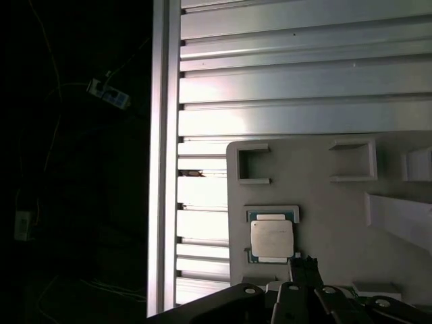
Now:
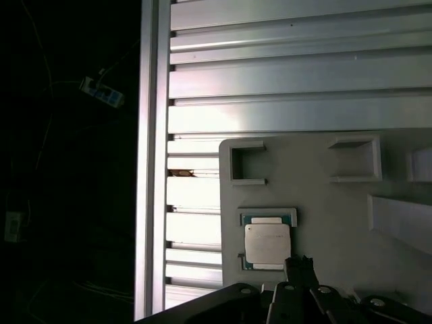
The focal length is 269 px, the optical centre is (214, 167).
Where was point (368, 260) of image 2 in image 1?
[366, 254]
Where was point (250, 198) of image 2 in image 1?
[256, 196]
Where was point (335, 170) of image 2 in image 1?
[334, 170]
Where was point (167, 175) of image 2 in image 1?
[177, 175]
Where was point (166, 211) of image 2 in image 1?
[177, 209]
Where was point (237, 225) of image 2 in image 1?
[243, 221]
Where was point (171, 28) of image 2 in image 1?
[181, 37]
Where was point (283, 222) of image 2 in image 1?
[286, 218]
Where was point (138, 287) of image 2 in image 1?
[151, 280]
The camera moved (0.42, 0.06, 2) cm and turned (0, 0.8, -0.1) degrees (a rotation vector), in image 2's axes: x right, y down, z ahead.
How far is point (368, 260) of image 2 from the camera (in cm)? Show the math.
Same point in image 1: (366, 254)
Lens distortion: small
Without the rotation = (366, 254) rotated by (0, -0.8, 0.1) degrees = (361, 254)
Disparity in x = 361 − 368 = -7 px, too small to triangulate
Depth ≈ 23.8 cm
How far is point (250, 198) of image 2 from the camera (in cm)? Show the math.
Same point in image 1: (256, 196)
Lens distortion: small
Without the rotation = (256, 196) rotated by (0, -0.8, 0.1) degrees = (252, 196)
Disparity in x = 252 − 250 = 2 px, too small to triangulate
Depth ≈ 26.5 cm
